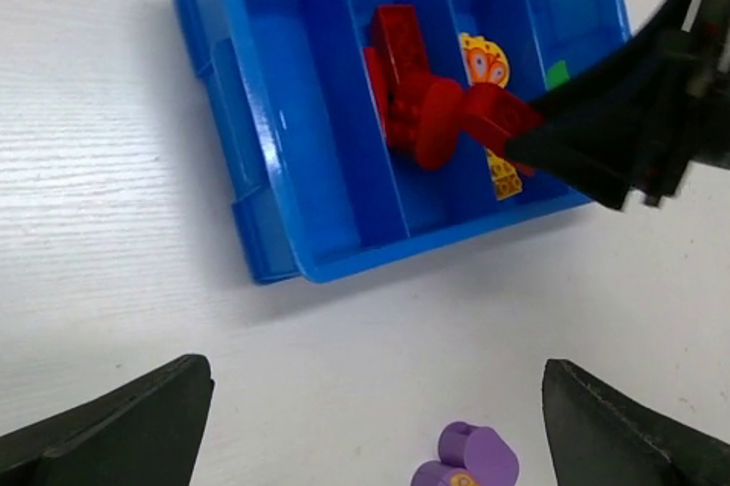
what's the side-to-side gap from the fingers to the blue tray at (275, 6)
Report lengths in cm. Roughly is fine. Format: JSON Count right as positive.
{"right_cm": -8}

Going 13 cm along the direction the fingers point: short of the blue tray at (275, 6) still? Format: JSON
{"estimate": true}

